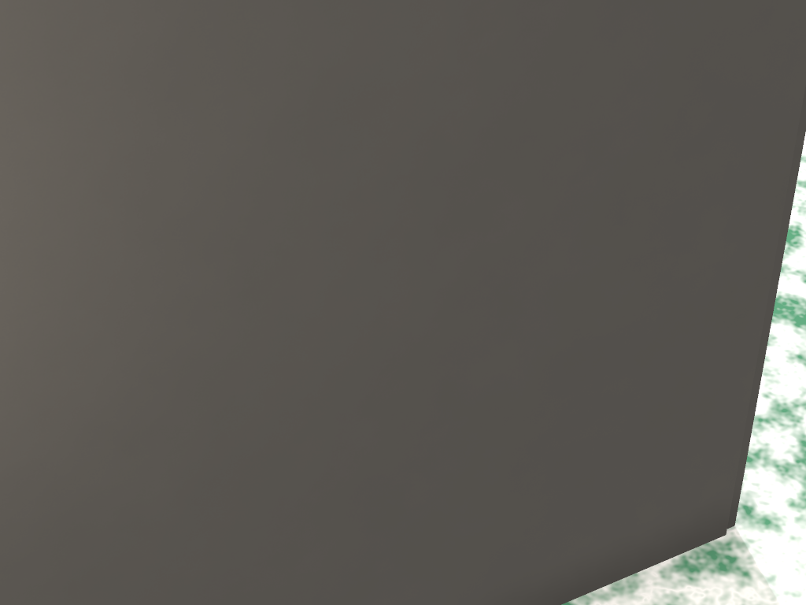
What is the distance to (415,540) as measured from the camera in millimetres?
1053

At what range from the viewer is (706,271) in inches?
41.28

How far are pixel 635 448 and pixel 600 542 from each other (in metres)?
0.064

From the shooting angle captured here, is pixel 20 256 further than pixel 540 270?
No

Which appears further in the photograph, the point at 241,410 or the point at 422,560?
the point at 422,560

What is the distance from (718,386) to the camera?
1110 mm

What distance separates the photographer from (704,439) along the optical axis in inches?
44.56

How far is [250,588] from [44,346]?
209 mm

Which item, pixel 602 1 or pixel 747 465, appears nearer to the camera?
pixel 602 1

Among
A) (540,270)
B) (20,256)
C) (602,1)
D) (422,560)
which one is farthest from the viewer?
(422,560)

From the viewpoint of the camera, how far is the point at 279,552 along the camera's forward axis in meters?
1.004

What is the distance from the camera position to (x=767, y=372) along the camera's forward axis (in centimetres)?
130.8

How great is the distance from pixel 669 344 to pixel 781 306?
0.312m

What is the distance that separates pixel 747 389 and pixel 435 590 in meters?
0.200

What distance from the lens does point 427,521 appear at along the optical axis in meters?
1.049

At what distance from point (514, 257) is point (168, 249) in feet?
0.603

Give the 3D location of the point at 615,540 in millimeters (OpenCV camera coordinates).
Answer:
(116, 129, 1144)

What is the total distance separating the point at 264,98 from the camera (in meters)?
0.838

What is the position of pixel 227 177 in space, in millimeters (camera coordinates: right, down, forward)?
(-71, -51, 852)

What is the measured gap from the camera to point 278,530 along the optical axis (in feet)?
3.264

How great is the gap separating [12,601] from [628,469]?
347 mm

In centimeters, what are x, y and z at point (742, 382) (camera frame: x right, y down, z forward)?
(18.1, 4.3, 112.0)

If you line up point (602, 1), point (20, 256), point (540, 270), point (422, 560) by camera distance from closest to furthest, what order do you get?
1. point (20, 256)
2. point (602, 1)
3. point (540, 270)
4. point (422, 560)
